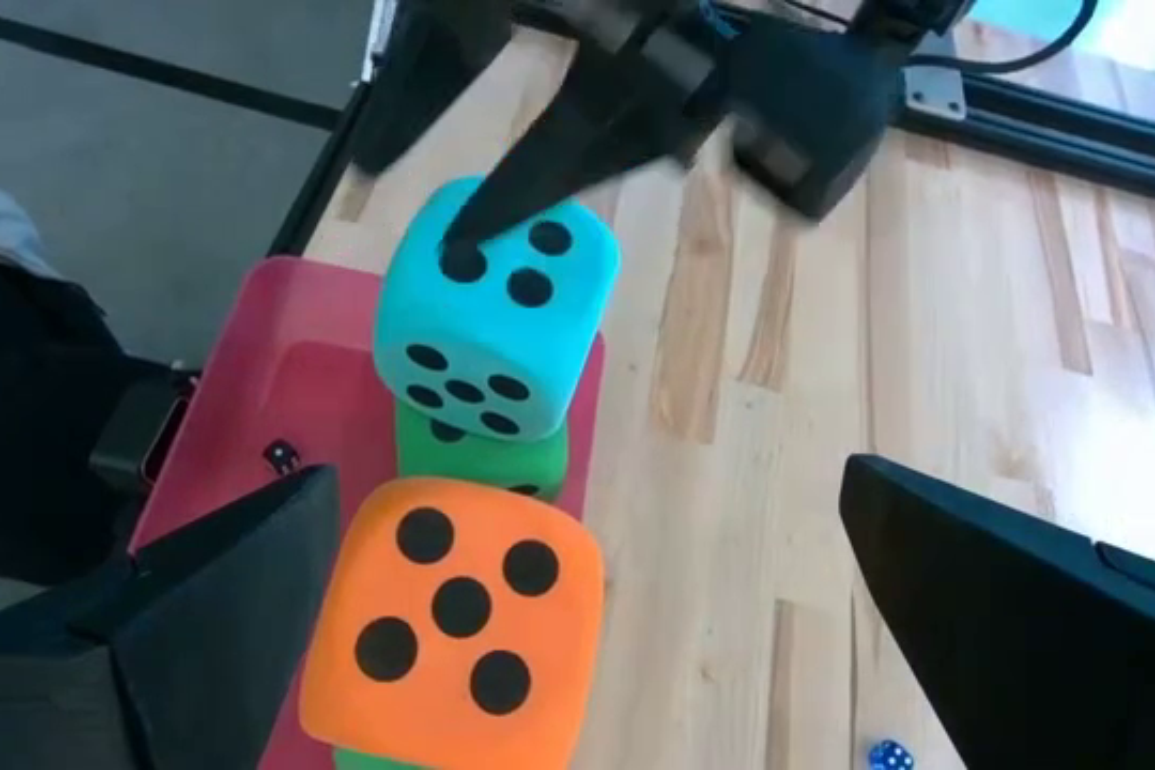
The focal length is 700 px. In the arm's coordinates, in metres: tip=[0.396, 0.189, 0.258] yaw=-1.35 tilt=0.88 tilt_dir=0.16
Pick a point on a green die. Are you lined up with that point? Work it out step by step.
Green die: pixel (518, 467)
Spot straight below the gripper: (550, 627)
Gap right in the picture ≈ -0.007 m
Gap up in the picture ≈ 0.084 m
Picture right, in the arm's axes = (cos(yaw), sin(yaw)) = (cos(-1.35), sin(-1.35)) = (0.219, -0.976)
Picture up, in the arm's axes = (-sin(yaw), cos(yaw)) = (0.976, 0.219)
Move = gap right * picture right + gap up * picture up = -0.007 * (0.219, -0.976) + 0.084 * (0.976, 0.219) = (0.080, 0.025) m
Target = tip + move = (0.396, 0.189) + (0.080, 0.025) = (0.476, 0.214) m
Length of the move = sqrt(0.080^2 + 0.025^2) = 0.084 m
Lined up (within 0.02 m)? 0.084 >= 0.02, so no
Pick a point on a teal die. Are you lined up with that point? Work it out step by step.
Teal die: pixel (490, 306)
Spot straight below the gripper: (550, 627)
Gap right in the picture ≈ -0.021 m
Gap up in the picture ≈ 0.107 m
Picture right, in the arm's axes = (cos(yaw), sin(yaw)) = (cos(-1.35), sin(-1.35)) = (0.219, -0.976)
Picture up, in the arm's axes = (-sin(yaw), cos(yaw)) = (0.976, 0.219)
Move = gap right * picture right + gap up * picture up = -0.021 * (0.219, -0.976) + 0.107 * (0.976, 0.219) = (0.100, 0.044) m
Target = tip + move = (0.396, 0.189) + (0.100, 0.044) = (0.496, 0.233) m
Length of the move = sqrt(0.100^2 + 0.044^2) = 0.109 m
Lined up (within 0.02 m)? 0.109 >= 0.02, so no
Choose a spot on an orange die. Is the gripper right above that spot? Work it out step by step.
Orange die: pixel (448, 672)
Spot straight below the gripper: (550, 627)
Gap right in the picture ≈ -0.029 m
Gap up in the picture ≈ -0.013 m
Picture right, in the arm's axes = (cos(yaw), sin(yaw)) = (cos(-1.35), sin(-1.35)) = (0.219, -0.976)
Picture up, in the arm's axes = (-sin(yaw), cos(yaw)) = (0.976, 0.219)
Move = gap right * picture right + gap up * picture up = -0.029 * (0.219, -0.976) + (-0.013) * (0.976, 0.219) = (-0.019, 0.025) m
Target = tip + move = (0.396, 0.189) + (-0.019, 0.025) = (0.377, 0.214) m
Length of the move = sqrt((-0.019)^2 + 0.025^2) = 0.031 m
Lined up (within 0.02 m)? 0.031 >= 0.02, so no
